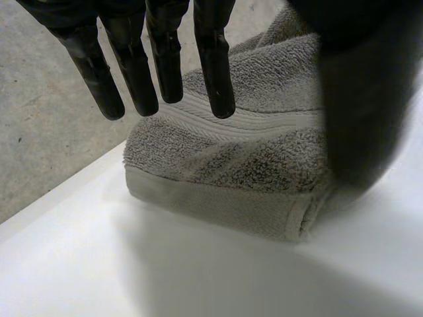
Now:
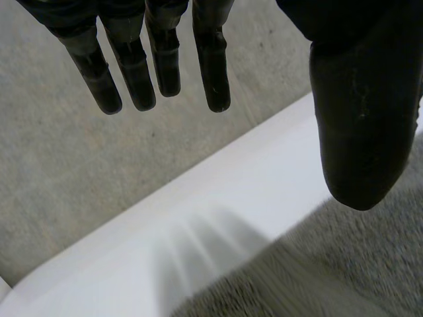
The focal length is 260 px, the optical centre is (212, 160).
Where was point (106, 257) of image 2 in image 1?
out of view
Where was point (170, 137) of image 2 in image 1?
[43, 140]
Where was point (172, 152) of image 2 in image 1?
[48, 158]
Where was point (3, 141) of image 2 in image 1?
out of view
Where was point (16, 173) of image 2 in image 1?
out of view
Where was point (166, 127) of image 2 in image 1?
[36, 129]
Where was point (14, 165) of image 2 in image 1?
out of view
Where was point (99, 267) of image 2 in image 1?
out of view
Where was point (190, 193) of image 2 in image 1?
[59, 205]
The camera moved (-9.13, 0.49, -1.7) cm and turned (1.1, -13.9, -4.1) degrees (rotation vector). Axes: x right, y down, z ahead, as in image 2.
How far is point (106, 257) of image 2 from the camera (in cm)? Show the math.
Same point in image 1: out of view, so can't triangulate
Depth by eye ≈ 36.7 cm
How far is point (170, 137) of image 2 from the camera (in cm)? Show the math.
Same point in image 1: (43, 140)
Lens distortion: small
Without the rotation = (43, 140) rotated by (-1.1, 13.9, 4.1) degrees = (123, 138)
Parallax in x = 123 − 170 = -47 px
Pixels from centre = 123 − 212 = -89 px
Depth = (focal length × move right − pixels from centre × move ahead) ÷ parallax = (260 × (-9.13) − (-89) × (-1.7)) ÷ (-47) = (-2373.8 − 151.3) ÷ (-47) = -2525.1 ÷ (-47) = 53.7 cm
